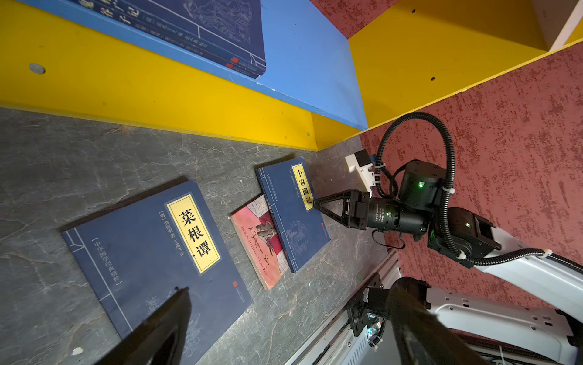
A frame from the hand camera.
Going sideways from the right border of the picture to the pink book at column 252, row 219, would the path cross the navy book at column 150, row 248's horizontal position?
=> no
In a mirror-image copy of this picture, where would the navy book at column 150, row 248 be relative to the pink book at column 252, row 219: left or right?
=> right
By the rule that equal-sized things look smaller with distance, which of two equal-sized objects at these positions would seem largest, the navy book at column 150, row 248 or the pink book at column 252, row 219?
=> the navy book
Using a camera frame where z increases straight out from the lens, is the z value of the pink book at column 252, row 219 larger than that of the navy book at column 150, row 248?
=> yes
